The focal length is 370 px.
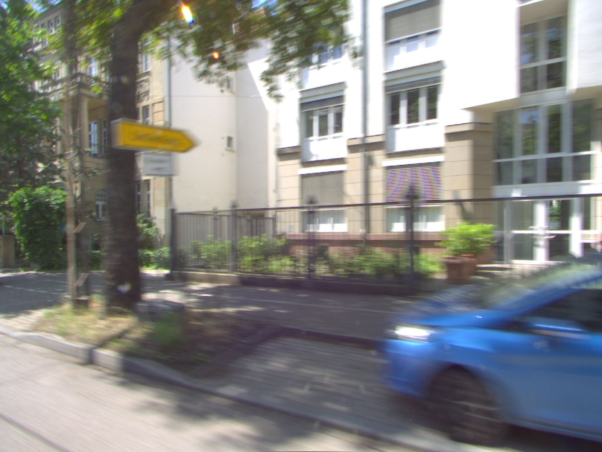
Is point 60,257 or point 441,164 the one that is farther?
point 60,257

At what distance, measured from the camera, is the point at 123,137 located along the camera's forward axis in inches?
198

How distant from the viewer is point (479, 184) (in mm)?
12638

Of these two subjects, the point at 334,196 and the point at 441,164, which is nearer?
the point at 441,164

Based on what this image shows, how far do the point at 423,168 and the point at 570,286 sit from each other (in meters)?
11.6

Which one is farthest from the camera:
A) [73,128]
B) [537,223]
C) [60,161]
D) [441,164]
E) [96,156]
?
[96,156]

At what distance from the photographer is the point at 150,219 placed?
20790 millimetres

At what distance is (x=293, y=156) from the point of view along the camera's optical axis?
16.2 m

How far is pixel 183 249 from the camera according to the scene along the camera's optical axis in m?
11.4

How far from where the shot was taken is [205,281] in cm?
1066

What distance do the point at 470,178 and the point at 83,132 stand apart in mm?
11370

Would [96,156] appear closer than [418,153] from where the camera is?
No

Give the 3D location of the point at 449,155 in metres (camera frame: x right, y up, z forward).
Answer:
(5.25, 2.39, 12.96)

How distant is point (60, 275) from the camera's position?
12.9 meters

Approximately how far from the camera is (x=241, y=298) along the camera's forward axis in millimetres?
8040

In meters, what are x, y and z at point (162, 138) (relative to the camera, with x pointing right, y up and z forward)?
(-2.05, 1.25, 5.56)

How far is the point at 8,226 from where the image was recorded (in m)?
18.2

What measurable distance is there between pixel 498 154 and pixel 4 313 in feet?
48.3

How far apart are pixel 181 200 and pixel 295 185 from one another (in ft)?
27.6

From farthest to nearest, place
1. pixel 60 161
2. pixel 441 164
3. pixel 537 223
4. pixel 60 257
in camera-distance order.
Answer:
pixel 60 161 > pixel 60 257 > pixel 441 164 > pixel 537 223

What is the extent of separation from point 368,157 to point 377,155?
0.37m

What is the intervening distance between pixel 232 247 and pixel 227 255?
1.32 feet

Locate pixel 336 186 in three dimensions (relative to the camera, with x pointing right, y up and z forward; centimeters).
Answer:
(148, 156, 1525)
